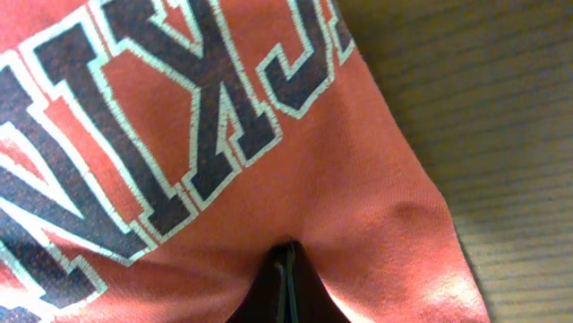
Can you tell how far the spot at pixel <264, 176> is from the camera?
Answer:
Approx. 3.5 inches
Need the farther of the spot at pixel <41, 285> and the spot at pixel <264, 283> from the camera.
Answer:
The spot at pixel <41, 285>
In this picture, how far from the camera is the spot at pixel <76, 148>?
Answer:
Approx. 3.3 inches
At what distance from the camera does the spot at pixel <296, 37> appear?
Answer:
Approx. 3.1 inches
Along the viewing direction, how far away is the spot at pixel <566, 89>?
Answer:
Approx. 2.8 inches
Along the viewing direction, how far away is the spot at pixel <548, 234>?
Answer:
Approx. 3.2 inches
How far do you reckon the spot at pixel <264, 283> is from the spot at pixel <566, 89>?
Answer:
Approx. 3.4 inches
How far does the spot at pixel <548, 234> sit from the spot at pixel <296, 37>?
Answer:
Approx. 3.5 inches
